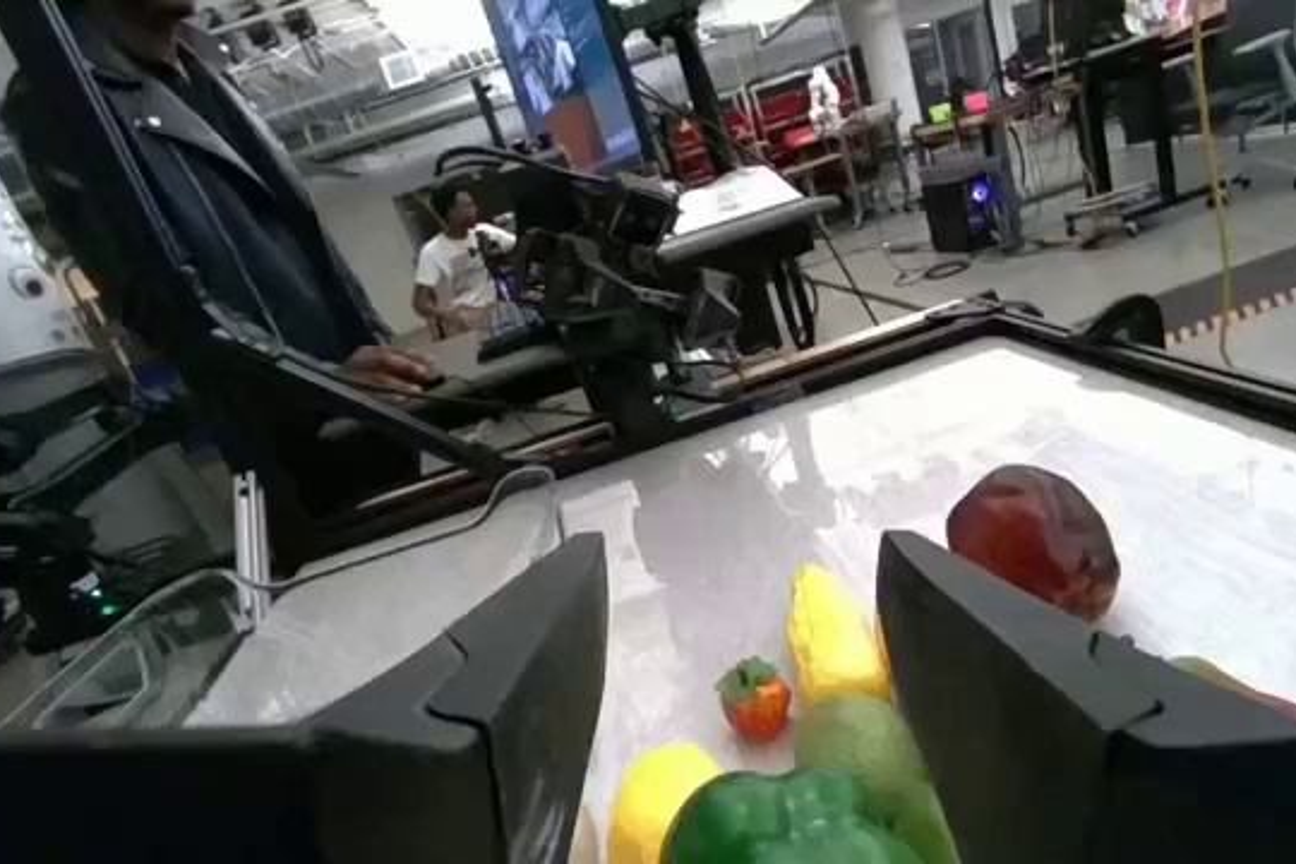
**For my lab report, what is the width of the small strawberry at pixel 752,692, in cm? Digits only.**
3.1

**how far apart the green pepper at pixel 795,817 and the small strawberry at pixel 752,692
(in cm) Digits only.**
14.6

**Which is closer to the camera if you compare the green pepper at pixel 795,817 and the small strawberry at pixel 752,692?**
green pepper

